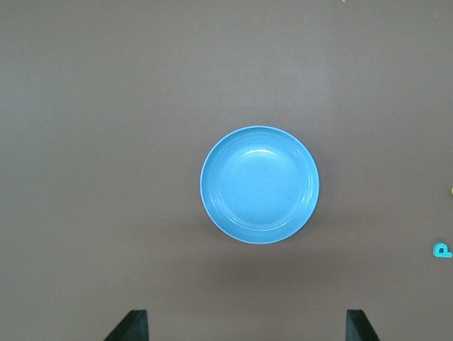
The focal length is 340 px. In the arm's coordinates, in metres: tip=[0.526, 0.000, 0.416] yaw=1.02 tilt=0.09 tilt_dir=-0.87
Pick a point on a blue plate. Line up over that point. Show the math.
Blue plate: pixel (259, 175)
Spot straight below the gripper: (270, 184)
Error right in the picture: about -0.017 m
Error up in the picture: about 0.015 m
Picture right, in the arm's axes = (cos(yaw), sin(yaw)) = (cos(1.02), sin(1.02)) = (0.523, 0.852)
Picture up, in the arm's axes = (-sin(yaw), cos(yaw)) = (-0.852, 0.523)
Move = error right * picture right + error up * picture up = -0.017 * (0.523, 0.852) + 0.015 * (-0.852, 0.523) = (-0.022, -0.007) m
Target = tip + move = (0.526, 0.000) + (-0.022, -0.007) = (0.504, -0.007) m
Distance to move = sqrt((-0.022)^2 + (-0.007)^2) = 0.023 m
Already lined up (within 0.02 m)? 0.023 >= 0.02, so no
